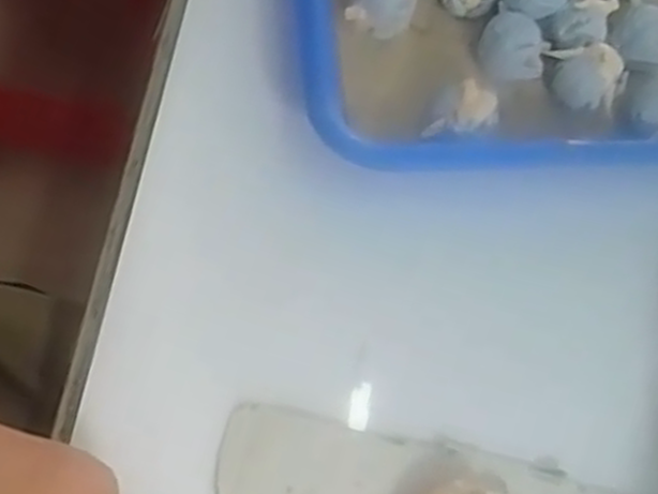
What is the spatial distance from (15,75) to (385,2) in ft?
2.522

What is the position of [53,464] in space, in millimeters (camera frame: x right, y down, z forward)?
(-69, 54, 214)

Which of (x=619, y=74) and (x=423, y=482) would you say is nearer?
(x=423, y=482)

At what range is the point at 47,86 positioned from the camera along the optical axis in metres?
1.003

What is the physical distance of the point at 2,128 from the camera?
105.5 cm

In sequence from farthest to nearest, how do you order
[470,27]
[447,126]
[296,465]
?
[470,27] > [447,126] > [296,465]

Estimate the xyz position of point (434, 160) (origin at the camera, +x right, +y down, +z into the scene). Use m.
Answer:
(0.039, -0.032, 0.312)

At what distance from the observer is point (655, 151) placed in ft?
1.087

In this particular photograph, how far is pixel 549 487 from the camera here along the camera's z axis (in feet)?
0.957

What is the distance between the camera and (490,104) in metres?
0.323

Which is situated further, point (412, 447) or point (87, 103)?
point (87, 103)

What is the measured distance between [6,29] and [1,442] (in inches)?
33.29

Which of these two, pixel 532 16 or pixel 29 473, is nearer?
pixel 29 473

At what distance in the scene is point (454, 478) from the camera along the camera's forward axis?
28.3 centimetres

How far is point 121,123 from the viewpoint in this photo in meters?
1.028

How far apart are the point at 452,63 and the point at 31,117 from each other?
0.808 meters

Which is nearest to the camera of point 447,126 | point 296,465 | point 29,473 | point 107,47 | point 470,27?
point 29,473

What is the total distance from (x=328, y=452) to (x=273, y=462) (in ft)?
0.061

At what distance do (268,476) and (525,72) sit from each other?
0.630 feet

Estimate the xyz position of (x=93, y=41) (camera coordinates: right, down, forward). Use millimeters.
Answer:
(-262, -229, 949)

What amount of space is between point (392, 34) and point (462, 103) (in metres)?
0.049

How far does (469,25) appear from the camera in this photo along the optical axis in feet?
1.167

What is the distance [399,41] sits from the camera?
0.354 meters
